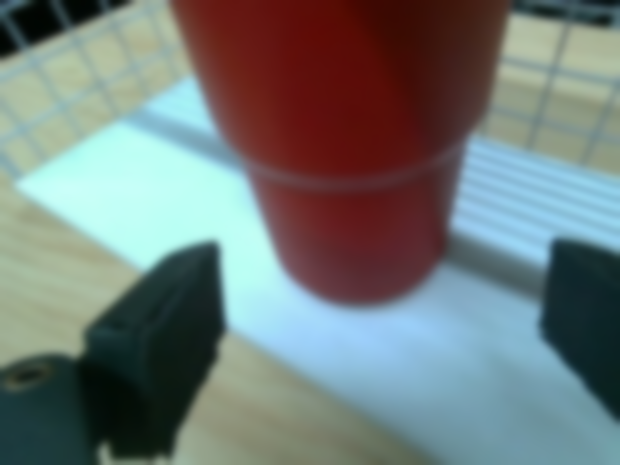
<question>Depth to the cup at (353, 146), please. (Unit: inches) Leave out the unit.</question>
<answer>4.1</answer>
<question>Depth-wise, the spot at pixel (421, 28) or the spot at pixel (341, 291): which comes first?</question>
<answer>spot at pixel (421, 28)</answer>
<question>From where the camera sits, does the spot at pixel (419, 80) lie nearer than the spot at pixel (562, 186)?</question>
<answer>yes</answer>
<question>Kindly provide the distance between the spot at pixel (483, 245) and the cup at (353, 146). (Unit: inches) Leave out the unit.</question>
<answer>4.5</answer>
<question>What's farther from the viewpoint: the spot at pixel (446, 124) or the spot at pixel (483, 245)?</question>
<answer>spot at pixel (483, 245)</answer>
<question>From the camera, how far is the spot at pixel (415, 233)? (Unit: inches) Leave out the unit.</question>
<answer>5.7</answer>
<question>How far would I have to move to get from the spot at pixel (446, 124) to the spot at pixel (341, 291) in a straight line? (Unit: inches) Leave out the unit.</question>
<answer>3.3</answer>
